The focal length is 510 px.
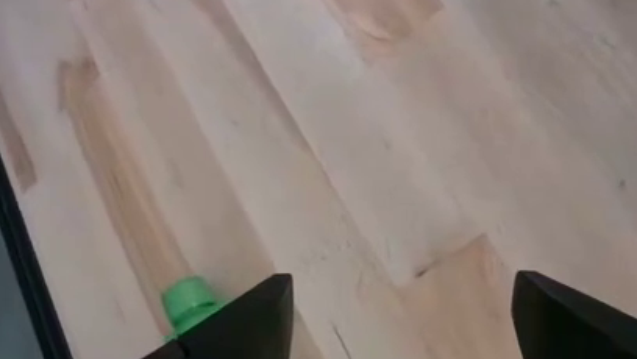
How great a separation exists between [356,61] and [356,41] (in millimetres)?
10

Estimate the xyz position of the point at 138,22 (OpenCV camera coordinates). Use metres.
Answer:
(-0.105, -0.091, 0.316)

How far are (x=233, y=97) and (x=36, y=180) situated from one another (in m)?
0.151

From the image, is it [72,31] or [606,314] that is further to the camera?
[72,31]

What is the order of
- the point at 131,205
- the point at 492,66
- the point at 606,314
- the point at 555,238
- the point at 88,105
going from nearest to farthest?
the point at 606,314 < the point at 555,238 < the point at 492,66 < the point at 131,205 < the point at 88,105

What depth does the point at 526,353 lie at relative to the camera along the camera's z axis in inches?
3.70

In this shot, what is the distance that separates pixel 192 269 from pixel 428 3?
6.80 inches

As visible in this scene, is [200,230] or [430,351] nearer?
[430,351]

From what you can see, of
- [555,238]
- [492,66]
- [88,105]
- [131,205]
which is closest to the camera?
[555,238]

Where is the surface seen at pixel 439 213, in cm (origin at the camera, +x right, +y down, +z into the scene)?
(5.1, 1.4, 21.1)

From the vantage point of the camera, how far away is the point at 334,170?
0.780ft

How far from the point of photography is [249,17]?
27.7 cm

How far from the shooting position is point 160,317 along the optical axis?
270mm

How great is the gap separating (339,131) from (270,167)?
0.040 m

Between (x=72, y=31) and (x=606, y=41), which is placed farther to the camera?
(x=72, y=31)

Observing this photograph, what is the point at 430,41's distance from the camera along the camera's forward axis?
0.746 feet

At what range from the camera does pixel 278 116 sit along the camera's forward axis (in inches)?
10.14

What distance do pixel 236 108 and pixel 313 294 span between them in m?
0.105

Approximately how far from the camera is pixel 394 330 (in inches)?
8.31

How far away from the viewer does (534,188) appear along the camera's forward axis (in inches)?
7.69

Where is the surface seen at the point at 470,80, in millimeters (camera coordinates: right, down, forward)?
(65, -42, 215)

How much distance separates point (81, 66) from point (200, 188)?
126 millimetres

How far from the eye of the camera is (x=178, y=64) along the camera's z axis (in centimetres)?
29.5
